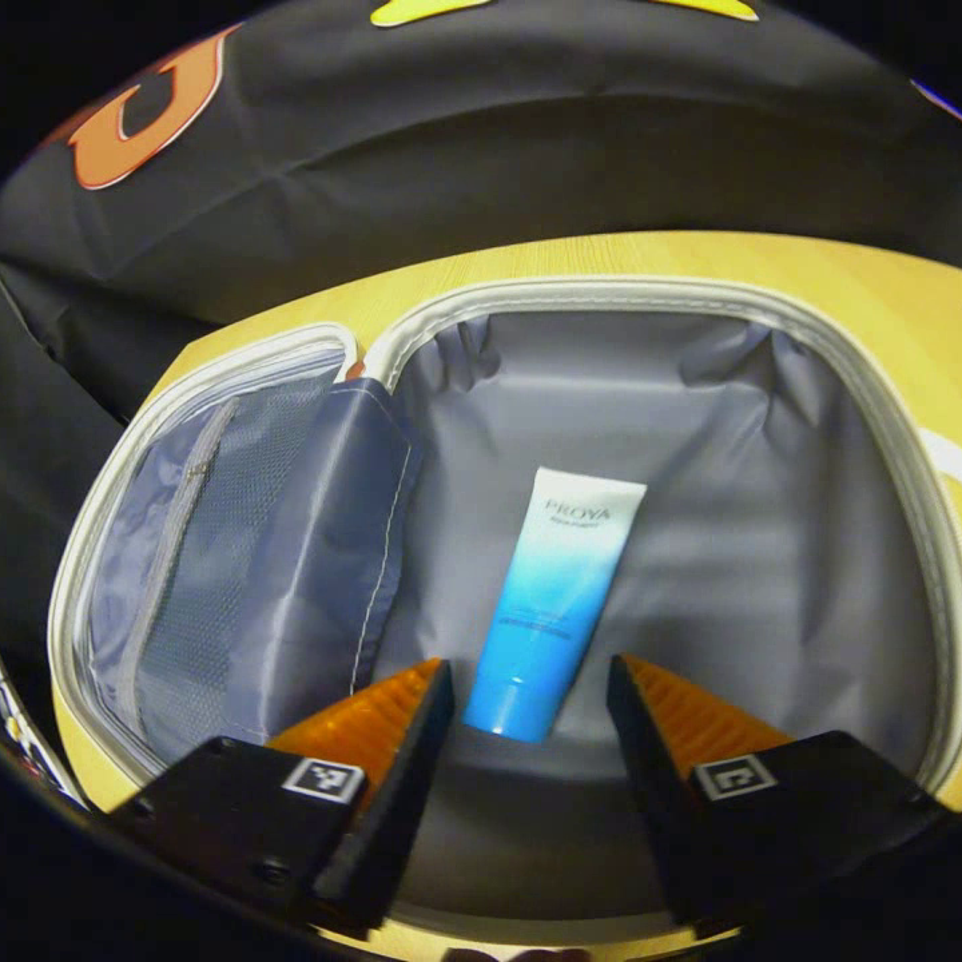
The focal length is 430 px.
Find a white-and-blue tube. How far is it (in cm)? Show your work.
Pixel: (555, 600)
Endpoints: (502, 589), (599, 619)
Size in the image = √((599 − 502)² + (619 − 589)²) = 102 px
True size ≈ 3.7 cm
Distance from the camera = focal length × true size / size in the image = 430 × 3.7 / 102 = 15.6 cm
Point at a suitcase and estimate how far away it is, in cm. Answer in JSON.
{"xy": [895, 441], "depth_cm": 11.9}
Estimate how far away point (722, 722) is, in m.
0.089
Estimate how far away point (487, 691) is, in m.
0.131
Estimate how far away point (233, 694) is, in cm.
9.3
